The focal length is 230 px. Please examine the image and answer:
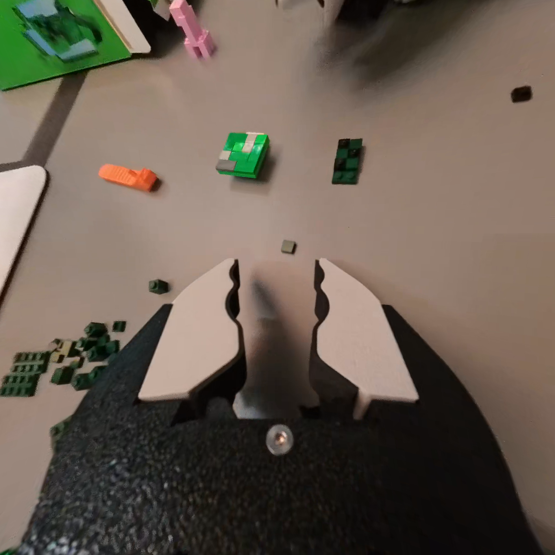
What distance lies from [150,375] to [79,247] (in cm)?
20.9

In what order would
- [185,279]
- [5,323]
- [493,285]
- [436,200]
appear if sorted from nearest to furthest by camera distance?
1. [493,285]
2. [436,200]
3. [185,279]
4. [5,323]

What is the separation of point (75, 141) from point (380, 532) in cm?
38.3

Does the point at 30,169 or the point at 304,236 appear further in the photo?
the point at 30,169

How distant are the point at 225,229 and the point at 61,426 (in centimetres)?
17.2

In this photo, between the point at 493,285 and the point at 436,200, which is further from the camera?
the point at 436,200

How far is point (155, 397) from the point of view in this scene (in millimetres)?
61

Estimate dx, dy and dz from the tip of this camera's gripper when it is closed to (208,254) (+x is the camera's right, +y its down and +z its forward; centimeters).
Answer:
(-5.1, -0.8, 2.8)

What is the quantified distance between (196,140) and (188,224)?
3.40 inches

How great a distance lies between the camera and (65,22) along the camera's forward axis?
0.253 metres

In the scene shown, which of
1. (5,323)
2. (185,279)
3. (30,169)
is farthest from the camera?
(30,169)

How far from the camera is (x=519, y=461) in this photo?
0.326 ft

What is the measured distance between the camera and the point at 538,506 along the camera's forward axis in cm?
9.4

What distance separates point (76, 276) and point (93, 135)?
0.168 meters

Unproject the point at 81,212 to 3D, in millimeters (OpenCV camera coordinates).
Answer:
(-188, -63, 223)

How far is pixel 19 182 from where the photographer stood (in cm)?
25.8

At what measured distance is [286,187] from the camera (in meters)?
0.171

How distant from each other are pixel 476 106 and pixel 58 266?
0.345m

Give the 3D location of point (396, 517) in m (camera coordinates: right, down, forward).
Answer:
(0.020, 0.041, 0.040)

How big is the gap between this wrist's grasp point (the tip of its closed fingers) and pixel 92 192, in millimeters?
212

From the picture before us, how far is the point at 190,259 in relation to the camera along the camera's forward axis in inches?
6.85

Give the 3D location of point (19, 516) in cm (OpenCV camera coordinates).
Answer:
(-16.4, 15.2, 14.8)

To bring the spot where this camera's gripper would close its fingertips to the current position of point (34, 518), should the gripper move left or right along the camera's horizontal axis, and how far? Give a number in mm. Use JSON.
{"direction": "left", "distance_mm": 45}

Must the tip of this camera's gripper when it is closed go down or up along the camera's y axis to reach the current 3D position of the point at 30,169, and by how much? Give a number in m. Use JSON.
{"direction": "up", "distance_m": 0.111}

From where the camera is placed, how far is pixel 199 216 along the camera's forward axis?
7.26 inches

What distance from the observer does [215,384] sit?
0.217 feet

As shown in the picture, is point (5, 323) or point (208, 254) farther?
point (5, 323)
